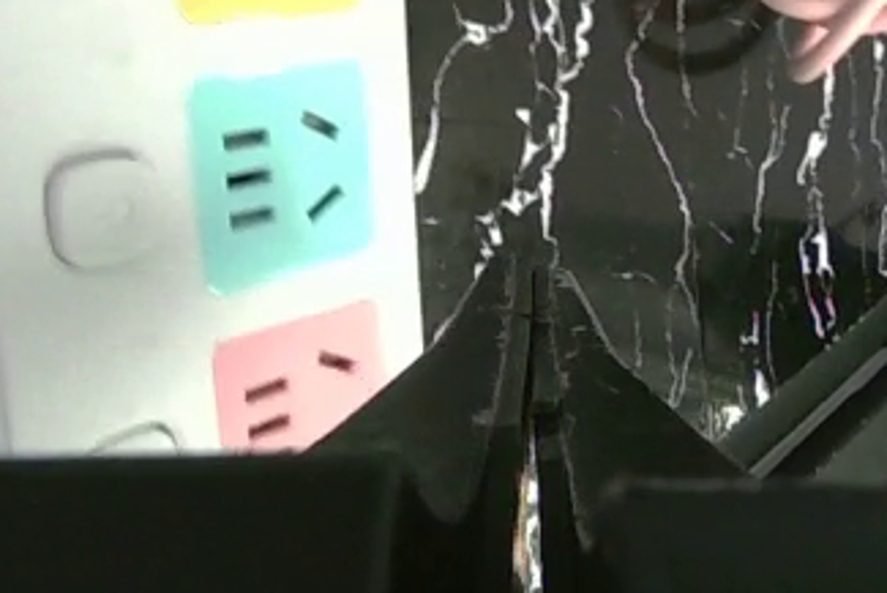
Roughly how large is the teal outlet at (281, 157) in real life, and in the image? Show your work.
Physical size ≈ 3.2 cm
Edges: (272, 79), (294, 271)
Size in pixels = √((294 − 272)² + (271 − 79)²) = 193 px
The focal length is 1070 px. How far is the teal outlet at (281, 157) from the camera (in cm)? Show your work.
Distance from the camera = focal length × physical size ÷ size in pixels = 1070 × 3.2 ÷ 193 = 17.7 cm
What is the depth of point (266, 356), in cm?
17.3
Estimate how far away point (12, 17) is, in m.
0.138
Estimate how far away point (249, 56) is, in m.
0.165
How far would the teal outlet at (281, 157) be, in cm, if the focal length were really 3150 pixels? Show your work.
Distance from the camera = focal length × physical size ÷ size in pixels = 3150 × 3.2 ÷ 193 = 52.2 cm
